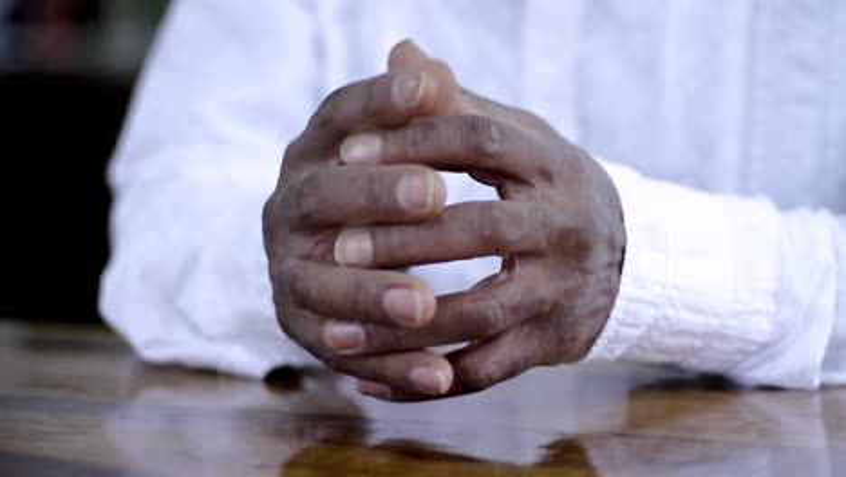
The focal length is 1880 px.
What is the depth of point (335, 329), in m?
0.699
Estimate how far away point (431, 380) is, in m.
0.680
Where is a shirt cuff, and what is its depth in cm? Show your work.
Location: (689, 279)
Endpoints: (687, 188), (689, 367)
Size in pixels = √((689 - 687)² + (367 - 188)²) = 179 px
True size ≈ 7.5 cm
Depth = focal length · true size / size in pixels = 1880 · 7.5 / 179 = 78.8 cm
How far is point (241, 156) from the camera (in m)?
1.020
